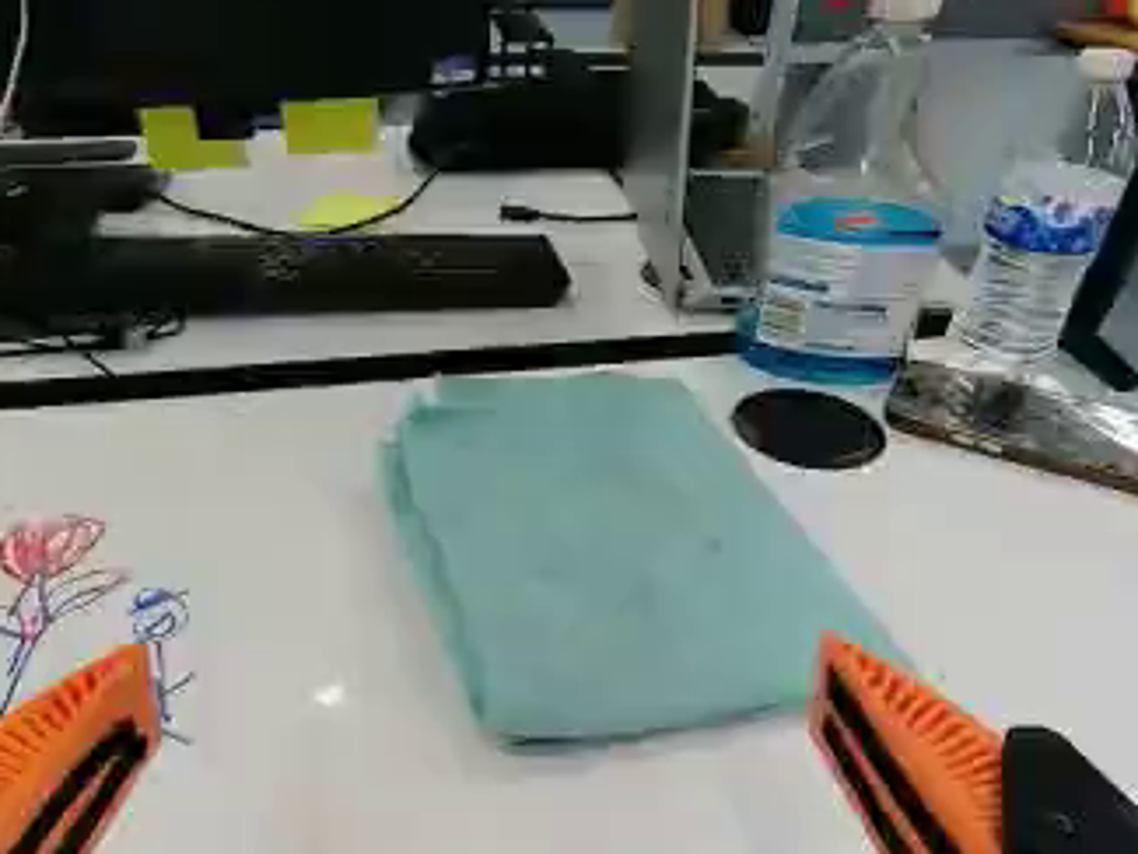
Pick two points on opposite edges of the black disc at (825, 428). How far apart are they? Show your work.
Real size ≈ 8.8 cm
Opposite edges: (737, 428), (880, 428)
Apparent size = 880 - 737 = 143 px
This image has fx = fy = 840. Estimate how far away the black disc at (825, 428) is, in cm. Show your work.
Depth = focal length · real size / apparent size = 840 · 8.8 / 143 = 51.7 cm
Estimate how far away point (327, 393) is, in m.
0.552
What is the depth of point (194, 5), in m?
0.560
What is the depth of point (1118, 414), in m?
0.506
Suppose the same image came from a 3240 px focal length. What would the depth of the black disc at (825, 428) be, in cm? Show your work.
Depth = focal length · real size / apparent size = 3240 · 8.8 / 143 = 199.4 cm
